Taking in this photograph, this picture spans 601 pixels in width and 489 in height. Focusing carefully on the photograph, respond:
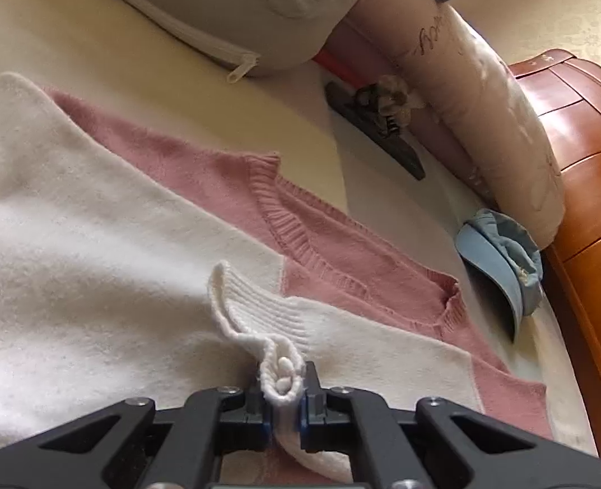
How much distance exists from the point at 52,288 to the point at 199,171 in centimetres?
11.5

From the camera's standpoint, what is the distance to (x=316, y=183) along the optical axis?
11.96 inches

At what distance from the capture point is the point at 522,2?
1.696 metres

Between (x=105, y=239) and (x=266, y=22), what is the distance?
25.3 cm

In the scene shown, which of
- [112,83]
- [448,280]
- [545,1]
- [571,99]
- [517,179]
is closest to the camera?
[112,83]

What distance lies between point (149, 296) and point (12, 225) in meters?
0.056

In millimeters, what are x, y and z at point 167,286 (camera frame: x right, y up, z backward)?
(-49, -15, -148)

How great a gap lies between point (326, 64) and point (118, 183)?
0.460 meters

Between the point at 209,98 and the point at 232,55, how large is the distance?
67 millimetres

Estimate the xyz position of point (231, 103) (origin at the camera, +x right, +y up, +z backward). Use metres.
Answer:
(-0.050, 0.103, -0.290)

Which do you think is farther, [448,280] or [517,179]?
[517,179]

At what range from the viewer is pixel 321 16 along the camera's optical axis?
34.4 centimetres

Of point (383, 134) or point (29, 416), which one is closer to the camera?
point (29, 416)

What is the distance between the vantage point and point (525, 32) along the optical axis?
5.266ft

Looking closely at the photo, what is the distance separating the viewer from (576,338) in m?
0.750

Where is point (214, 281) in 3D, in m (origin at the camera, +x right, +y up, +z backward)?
(-0.032, -0.014, -0.154)

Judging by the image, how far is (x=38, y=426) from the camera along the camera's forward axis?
0.271 ft

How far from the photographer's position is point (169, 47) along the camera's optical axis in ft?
0.912

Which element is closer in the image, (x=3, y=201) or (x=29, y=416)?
(x=29, y=416)

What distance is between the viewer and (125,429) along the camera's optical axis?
77 millimetres

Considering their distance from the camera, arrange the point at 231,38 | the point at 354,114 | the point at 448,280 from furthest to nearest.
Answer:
the point at 354,114, the point at 448,280, the point at 231,38

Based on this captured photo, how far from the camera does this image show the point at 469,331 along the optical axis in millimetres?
338

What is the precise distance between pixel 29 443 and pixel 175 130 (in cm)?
19.2
